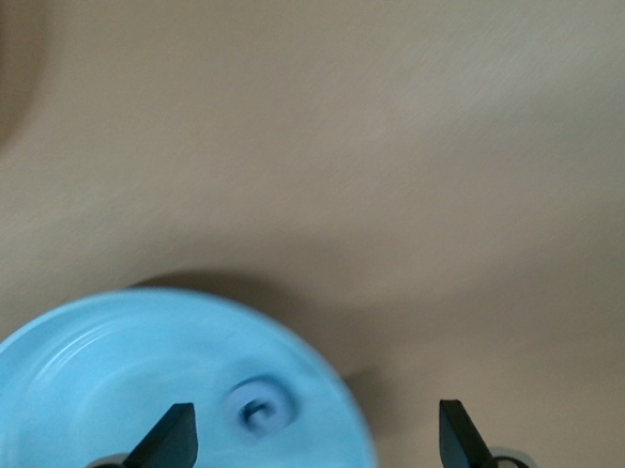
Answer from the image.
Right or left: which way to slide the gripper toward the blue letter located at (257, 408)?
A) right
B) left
B) left
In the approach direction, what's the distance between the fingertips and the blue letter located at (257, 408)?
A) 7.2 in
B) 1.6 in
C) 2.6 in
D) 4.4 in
B) 1.6 in
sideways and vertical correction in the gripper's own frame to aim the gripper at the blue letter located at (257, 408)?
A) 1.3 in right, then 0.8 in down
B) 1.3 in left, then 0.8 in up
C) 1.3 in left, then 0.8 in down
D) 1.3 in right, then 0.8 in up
C) 1.3 in left, then 0.8 in down
